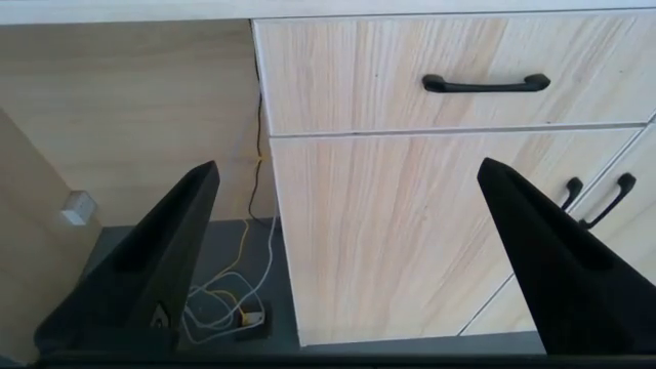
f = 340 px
Taking the point at [127, 101] as the reference, how far behind it is the point at [232, 313] in depth (millimeters)? Use a full sentence.
Answer:
How much farther the point at [232, 313] is than the point at [127, 101] from the camera: 207 mm.
Tell me the distance from the camera to the drawers at [482, 83]. In millimeters, please. Use a full sentence.
Answer:
The drawers at [482, 83] appear at a camera distance of 372 mm.
What depth would a depth sensor at the camera report for the point at [206, 265] (millimeters)? Use a full sentence.
Answer:
The distance between the lens and the point at [206, 265] is 1173 mm.
